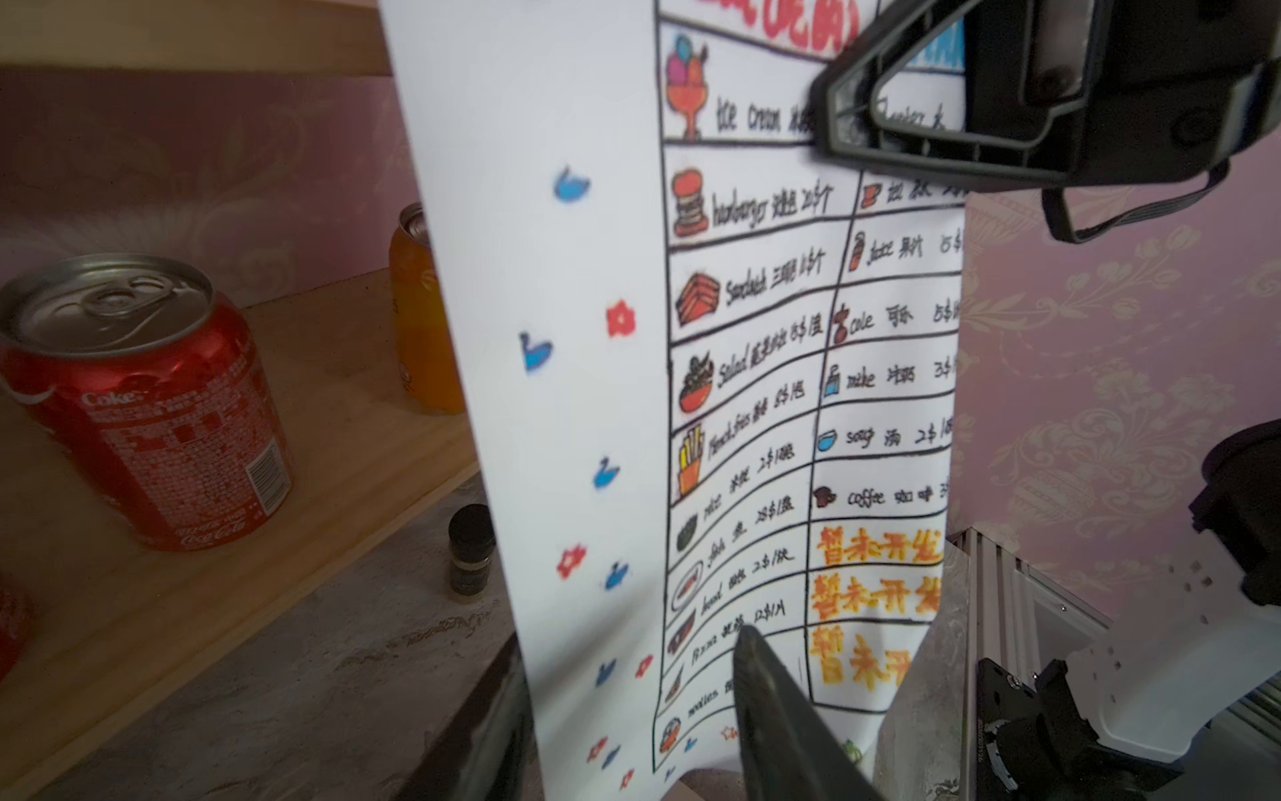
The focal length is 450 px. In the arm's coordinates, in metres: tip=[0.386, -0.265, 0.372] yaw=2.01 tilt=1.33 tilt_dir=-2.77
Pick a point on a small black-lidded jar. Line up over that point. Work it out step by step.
Small black-lidded jar: at (469, 571)
Where the gripper would land: (617, 676)
Gap right in the image ~ -0.067 m
Gap up in the image ~ 0.161 m
Image right, in the arm's axes = (cos(yaw), sin(yaw)) = (cos(2.01), sin(2.01)) = (-0.425, 0.905)
Image up, in the arm's axes = (-sin(yaw), cos(yaw)) = (-0.905, -0.425)
Move = gap right * image right + gap up * image up = -0.067 * (-0.425, 0.905) + 0.161 * (-0.905, -0.425) = (-0.117, -0.129) m
Target = tip + move = (0.386, -0.265) + (-0.117, -0.129) = (0.269, -0.394) m
Length of the move = sqrt((-0.117)**2 + (-0.129)**2) = 0.174 m
Lined up already (within 0.02 m)? 0.174 >= 0.02, so no
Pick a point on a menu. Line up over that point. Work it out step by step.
Menu: at (704, 290)
Where the gripper would land: (617, 676)
Gap right in the image ~ 0.000 m
Gap up in the image ~ 0.047 m
Image right, in the arm's axes = (cos(yaw), sin(yaw)) = (cos(2.01), sin(2.01)) = (-0.425, 0.905)
Image up, in the arm's axes = (-sin(yaw), cos(yaw)) = (-0.905, -0.425)
Move = gap right * image right + gap up * image up = 0.000 * (-0.425, 0.905) + 0.047 * (-0.905, -0.425) = (-0.043, -0.020) m
Target = tip + move = (0.386, -0.265) + (-0.043, -0.020) = (0.343, -0.285) m
Length of the move = sqrt((-0.043)**2 + (-0.020)**2) = 0.047 m
Lined up already (within 0.02 m)? 0.047 >= 0.02, so no
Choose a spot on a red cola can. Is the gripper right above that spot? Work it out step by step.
Red cola can: at (131, 365)
Where the gripper would land: (617, 676)
Gap right in the image ~ -0.161 m
Gap up in the image ~ 0.077 m
Image right, in the arm's axes = (cos(yaw), sin(yaw)) = (cos(2.01), sin(2.01)) = (-0.425, 0.905)
Image up, in the arm's axes = (-sin(yaw), cos(yaw)) = (-0.905, -0.425)
Move = gap right * image right + gap up * image up = -0.161 * (-0.425, 0.905) + 0.077 * (-0.905, -0.425) = (-0.001, -0.178) m
Target = tip + move = (0.386, -0.265) + (-0.001, -0.178) = (0.385, -0.443) m
Length of the move = sqrt((-0.001)**2 + (-0.178)**2) = 0.178 m
Lined up (within 0.02 m)? 0.178 >= 0.02, so no
